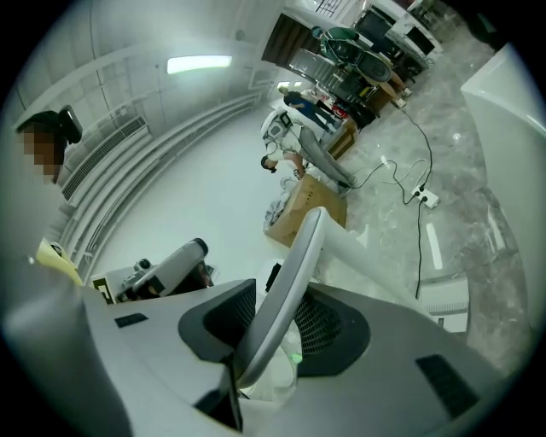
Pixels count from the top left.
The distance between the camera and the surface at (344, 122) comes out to 2.14 m.
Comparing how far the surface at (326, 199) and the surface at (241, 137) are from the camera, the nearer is the surface at (326, 199).
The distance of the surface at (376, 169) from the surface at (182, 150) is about 2.71 m.
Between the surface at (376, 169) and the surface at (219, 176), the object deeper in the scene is the surface at (219, 176).
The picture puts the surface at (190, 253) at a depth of 0.13 m.
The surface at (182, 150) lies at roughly 1.66 m from the camera.
